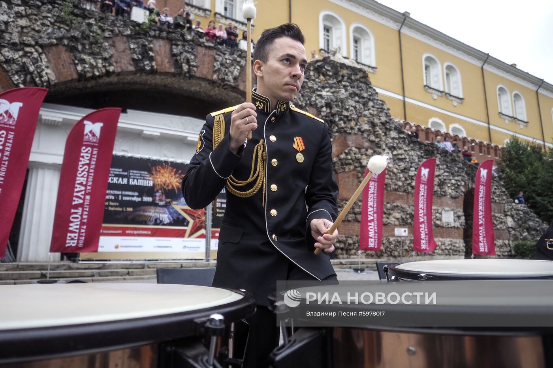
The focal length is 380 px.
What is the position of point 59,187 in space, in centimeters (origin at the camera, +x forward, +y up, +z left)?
(615, -5, 353)

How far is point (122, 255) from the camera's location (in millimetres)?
8438

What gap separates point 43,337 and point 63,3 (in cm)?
928

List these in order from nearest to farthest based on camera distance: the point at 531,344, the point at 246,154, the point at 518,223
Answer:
the point at 531,344 < the point at 246,154 < the point at 518,223

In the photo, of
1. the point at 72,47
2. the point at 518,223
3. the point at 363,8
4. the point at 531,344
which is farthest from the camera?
the point at 363,8

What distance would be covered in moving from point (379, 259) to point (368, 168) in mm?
10052

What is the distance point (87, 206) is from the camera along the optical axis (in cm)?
627

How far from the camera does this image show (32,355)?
58cm

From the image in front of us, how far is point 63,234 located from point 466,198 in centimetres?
1397

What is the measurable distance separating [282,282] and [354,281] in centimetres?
26

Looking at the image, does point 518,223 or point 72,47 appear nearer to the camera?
point 72,47

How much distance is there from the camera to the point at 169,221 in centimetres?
909

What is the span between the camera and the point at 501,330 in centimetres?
78

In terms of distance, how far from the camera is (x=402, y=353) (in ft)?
2.71

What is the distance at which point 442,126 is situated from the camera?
2250 cm

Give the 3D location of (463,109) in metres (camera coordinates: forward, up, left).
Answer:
(24.03, 4.72, -11.92)

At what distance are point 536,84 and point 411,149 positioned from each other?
2412cm

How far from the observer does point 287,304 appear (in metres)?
0.99

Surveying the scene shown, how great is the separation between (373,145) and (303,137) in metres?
10.3

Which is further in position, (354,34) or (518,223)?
(354,34)

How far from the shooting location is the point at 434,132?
1608 centimetres

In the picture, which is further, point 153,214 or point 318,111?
point 318,111

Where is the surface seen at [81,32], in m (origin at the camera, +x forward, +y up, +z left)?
(7.95, 3.19, 4.10)
